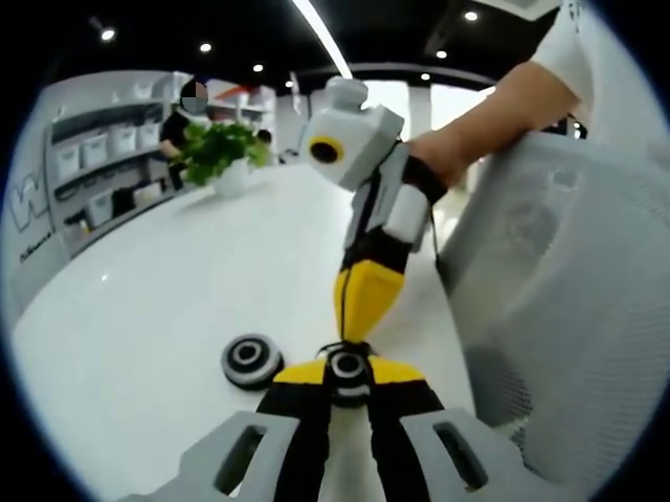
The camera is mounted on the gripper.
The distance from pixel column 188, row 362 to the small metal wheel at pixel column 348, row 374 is 13 cm.
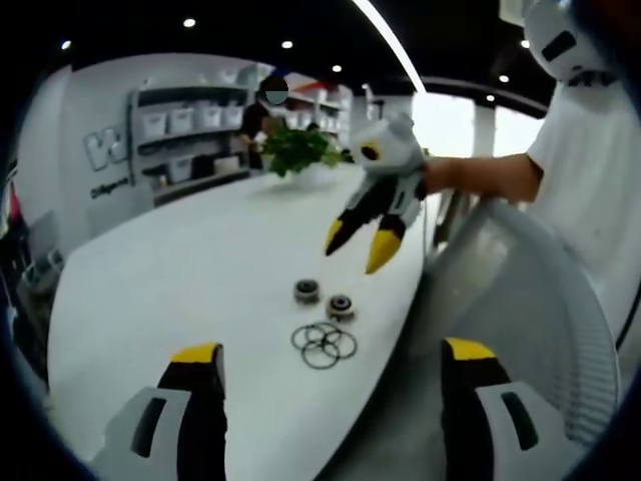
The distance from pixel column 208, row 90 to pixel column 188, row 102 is 38 cm.
